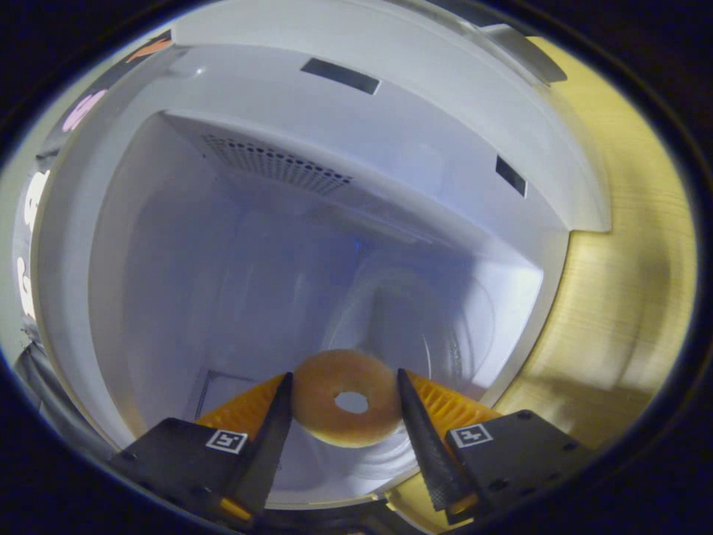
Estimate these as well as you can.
<question>Depth estimate for the surface at (528, 271), please.</question>
<answer>3.9 inches</answer>
<question>What distance is there between the surface at (497, 377) and the surface at (508, 171)?</question>
<answer>4.4 inches</answer>
<question>how much further is the surface at (497, 377) than the surface at (508, 171) from the cam</question>
<answer>0.8 inches</answer>
<question>Checking: how far is the surface at (219, 123) from my camera right now?</question>
<answer>1.8 inches</answer>
<question>What's the depth to the surface at (514, 357)?</question>
<answer>3.9 inches</answer>
<question>Compare the depth of the surface at (459, 147) and the surface at (322, 310). Which is farther?</question>
<answer>the surface at (322, 310)</answer>
